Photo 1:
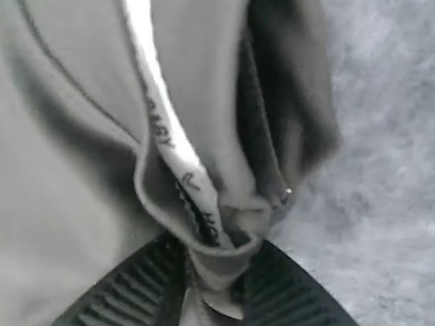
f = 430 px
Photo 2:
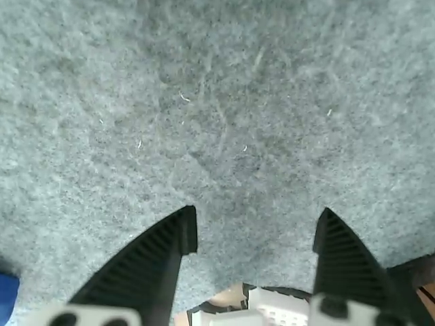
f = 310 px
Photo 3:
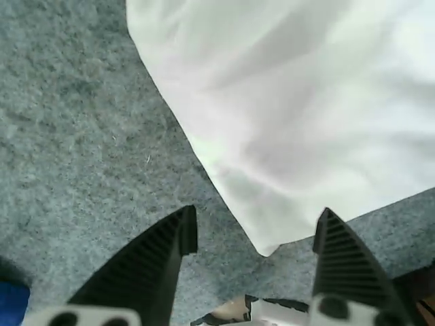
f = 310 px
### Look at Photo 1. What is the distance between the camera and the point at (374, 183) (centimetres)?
The depth is 11.2 cm.

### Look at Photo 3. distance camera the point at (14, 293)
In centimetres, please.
Somewhere near 21.7 cm.

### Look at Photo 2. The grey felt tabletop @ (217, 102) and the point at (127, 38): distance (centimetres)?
Approximately 5.0 cm.

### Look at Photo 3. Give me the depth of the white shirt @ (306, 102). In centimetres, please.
Around 16.6 cm.

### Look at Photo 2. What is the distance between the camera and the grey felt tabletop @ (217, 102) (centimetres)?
It's about 15.5 cm away.

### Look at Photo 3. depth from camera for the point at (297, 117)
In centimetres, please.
17.0 cm, roughly.

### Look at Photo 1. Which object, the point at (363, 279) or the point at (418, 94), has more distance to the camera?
Farther: the point at (363, 279)

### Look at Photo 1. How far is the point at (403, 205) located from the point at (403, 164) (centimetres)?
Straight line: 1.2 cm.

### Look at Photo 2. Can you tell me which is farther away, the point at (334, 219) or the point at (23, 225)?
The point at (23, 225).

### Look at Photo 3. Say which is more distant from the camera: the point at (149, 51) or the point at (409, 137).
It would be the point at (409, 137).

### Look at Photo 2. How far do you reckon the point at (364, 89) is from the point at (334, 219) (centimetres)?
I get 7.7 cm.

